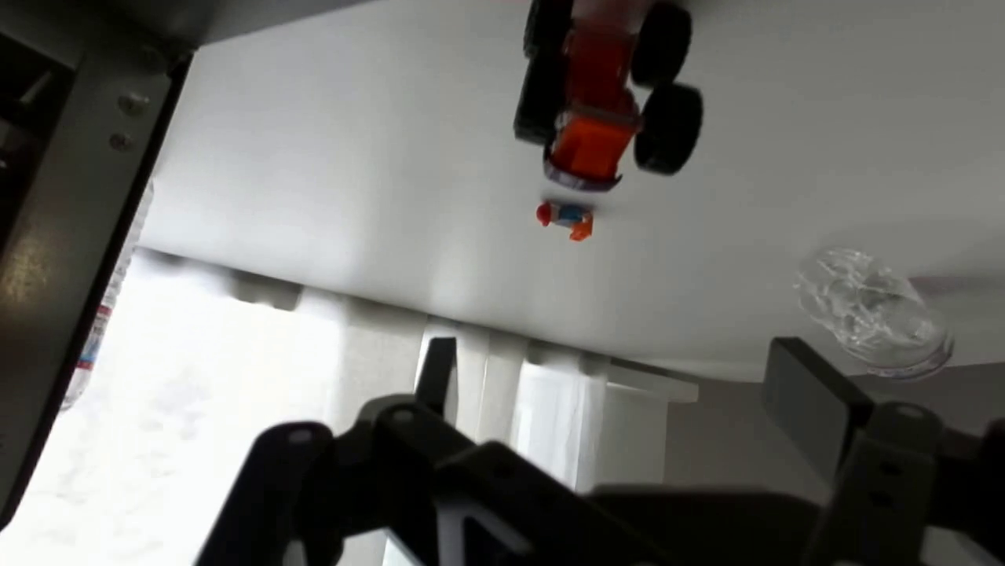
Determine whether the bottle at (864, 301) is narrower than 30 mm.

No.

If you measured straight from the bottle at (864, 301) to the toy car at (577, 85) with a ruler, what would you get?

That's roughly 0.261 m.

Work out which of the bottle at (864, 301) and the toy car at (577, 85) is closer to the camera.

Going with the toy car.

